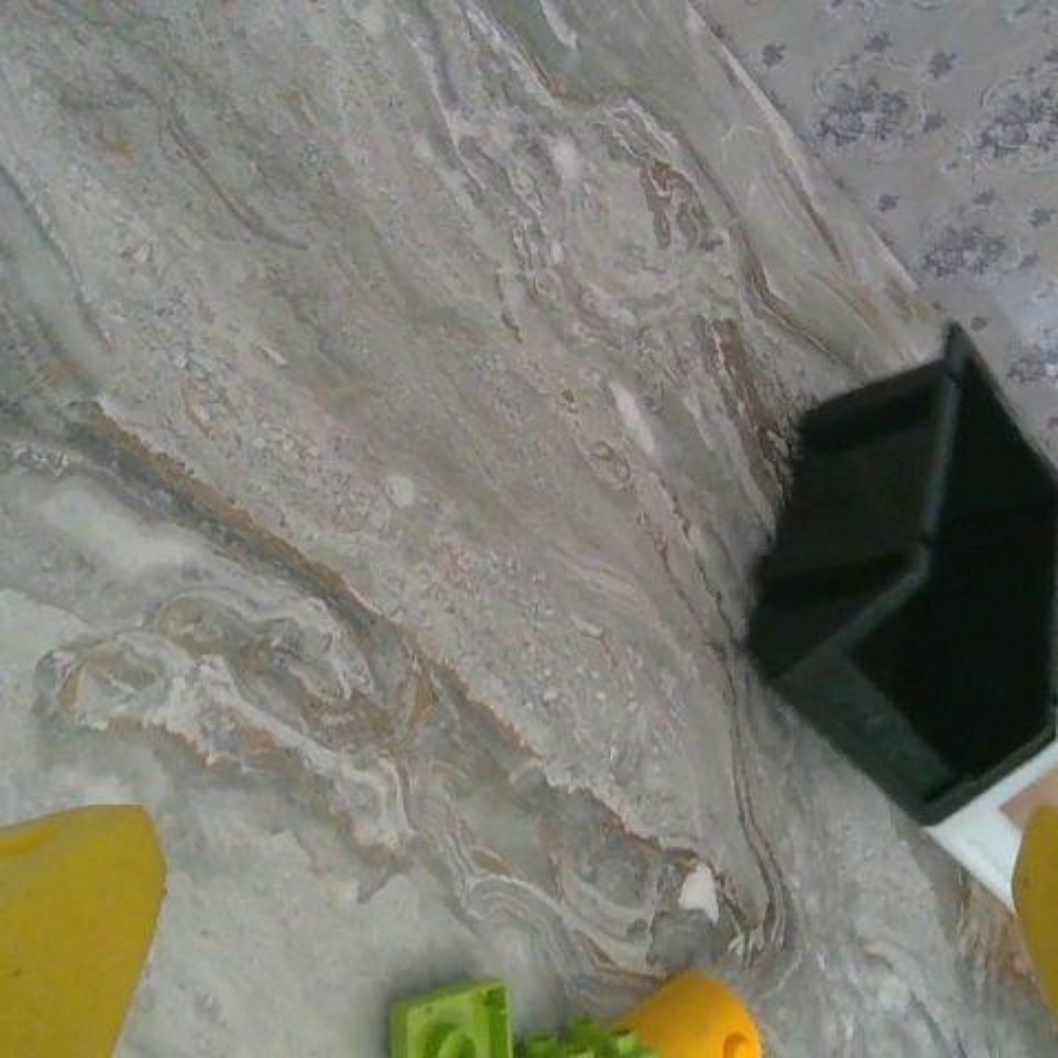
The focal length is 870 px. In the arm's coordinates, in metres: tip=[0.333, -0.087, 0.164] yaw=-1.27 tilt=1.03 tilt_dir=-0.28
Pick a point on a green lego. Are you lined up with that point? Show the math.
Green lego: pixel (448, 1023)
Where the gripper would land if lowered straight down: (150, 846)
Gap right in the image ~ 0.080 m
Gap up in the image ~ -0.044 m
Image right, in the arm's axes = (cos(yaw), sin(yaw)) = (cos(-1.27), sin(-1.27)) = (0.296, -0.955)
Image up, in the arm's axes = (-sin(yaw), cos(yaw)) = (0.955, 0.296)
Move = gap right * image right + gap up * image up = 0.080 * (0.296, -0.955) + (-0.044) * (0.955, 0.296) = (-0.018, -0.089) m
Target = tip + move = (0.333, -0.087) + (-0.018, -0.089) = (0.315, -0.176) m
Length of the move = sqrt((-0.018)**2 + (-0.089)**2) = 0.091 m
Lined up (within 0.02 m)? 0.091 >= 0.02, so no
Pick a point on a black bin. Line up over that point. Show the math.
Black bin: pixel (884, 662)
Where the gripper would land if lowered straight down: (150, 846)
Gap right in the image ~ 0.316 m
Gap up in the image ~ 0.084 m
Image right, in the arm's axes = (cos(yaw), sin(yaw)) = (cos(-1.27), sin(-1.27)) = (0.296, -0.955)
Image up, in the arm's axes = (-sin(yaw), cos(yaw)) = (0.955, 0.296)
Move = gap right * image right + gap up * image up = 0.316 * (0.296, -0.955) + 0.084 * (0.955, 0.296) = (0.174, -0.277) m
Target = tip + move = (0.333, -0.087) + (0.174, -0.277) = (0.507, -0.364) m
Length of the move = sqrt(0.174**2 + (-0.277)**2) = 0.327 m
Lined up before the move (within 0.02 m)? 0.327 >= 0.02, so no
